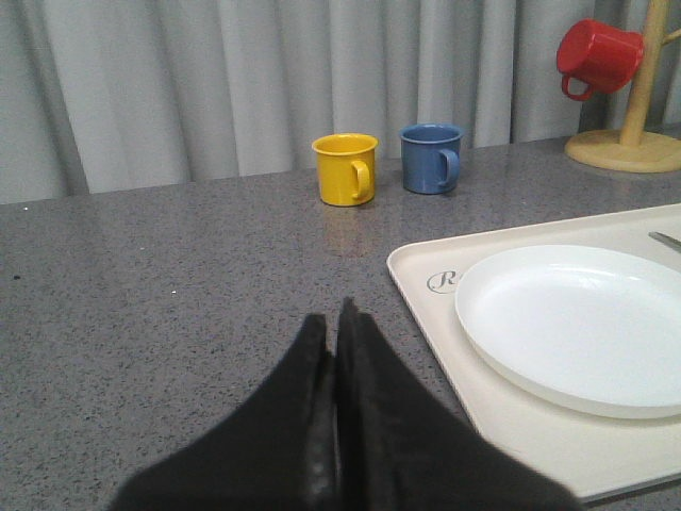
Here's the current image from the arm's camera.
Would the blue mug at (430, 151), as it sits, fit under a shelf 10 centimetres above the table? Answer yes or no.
Yes
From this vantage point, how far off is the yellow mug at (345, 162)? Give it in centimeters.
The range from the camera to the yellow mug at (345, 162) is 59.1 centimetres.
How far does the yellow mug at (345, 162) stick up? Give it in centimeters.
As it sits, the yellow mug at (345, 162) is 6.8 centimetres tall.
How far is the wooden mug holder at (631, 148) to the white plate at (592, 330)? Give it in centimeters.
The segment joining the wooden mug holder at (631, 148) and the white plate at (592, 330) has a length of 42.3 centimetres.
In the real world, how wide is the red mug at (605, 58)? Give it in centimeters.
The estimated width of the red mug at (605, 58) is 9.3 centimetres.
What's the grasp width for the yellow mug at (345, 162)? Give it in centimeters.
The yellow mug at (345, 162) measures 6.8 centimetres across.
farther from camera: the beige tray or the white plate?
In this photo, of the beige tray and the white plate, the more distant one is the white plate.
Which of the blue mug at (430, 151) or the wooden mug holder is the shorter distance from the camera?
Looking at the blue mug at (430, 151) and the wooden mug holder, what sits nearer the lens is the blue mug.
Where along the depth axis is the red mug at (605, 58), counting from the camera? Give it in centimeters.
The photo places the red mug at (605, 58) at a depth of 61.5 centimetres.
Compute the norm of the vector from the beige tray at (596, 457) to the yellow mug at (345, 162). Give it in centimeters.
A straight line from the beige tray at (596, 457) to the yellow mug at (345, 162) would be 38.9 centimetres long.
